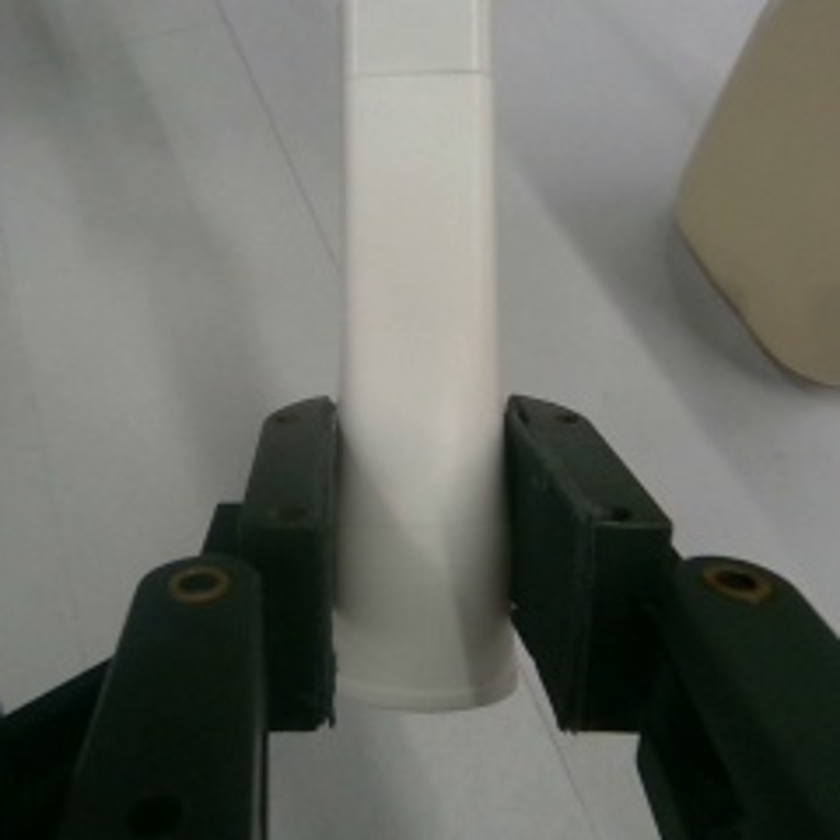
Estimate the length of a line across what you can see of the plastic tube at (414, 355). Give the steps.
Real size ≈ 1.7 cm
Edges: (344, 355), (498, 355)
Size in pixels = 498 - 344 = 154 px
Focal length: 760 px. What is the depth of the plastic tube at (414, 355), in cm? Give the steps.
Distance from the camera = focal length * real size / size in pixels = 760 * 1.7 / 154 = 8.4 cm
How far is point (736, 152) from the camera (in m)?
0.19
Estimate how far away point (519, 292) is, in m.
0.22
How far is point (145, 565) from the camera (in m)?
0.18
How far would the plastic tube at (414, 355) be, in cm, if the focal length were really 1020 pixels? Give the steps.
Distance from the camera = focal length * real size / size in pixels = 1020 * 1.7 / 154 = 11.3 cm
